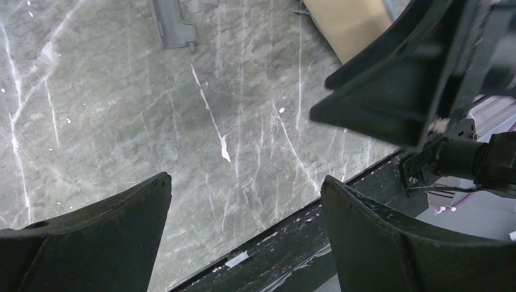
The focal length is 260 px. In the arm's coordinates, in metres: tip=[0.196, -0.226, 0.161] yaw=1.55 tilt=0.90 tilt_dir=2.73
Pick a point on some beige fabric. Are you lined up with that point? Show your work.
Beige fabric: pixel (348, 27)
Going straight down, the gripper lands at: (191, 152)
Gap right in the image ≈ 0.168 m
Gap up in the image ≈ 0.144 m
Image right, in the arm's axes = (cos(yaw), sin(yaw)) = (cos(1.55), sin(1.55)) = (0.021, 1.000)
Image up, in the arm's axes = (-sin(yaw), cos(yaw)) = (-1.000, 0.021)
Move = gap right × image right + gap up × image up = 0.168 × (0.021, 1.000) + 0.144 × (-1.000, 0.021) = (-0.140, 0.171) m
New position = tip + move = (0.196, -0.226) + (-0.140, 0.171) = (0.056, -0.055) m
Length of the move = √((-0.140)² + 0.171²) = 0.221 m
Lined up (within 0.02 m)? 0.221 ≥ 0.02, so no
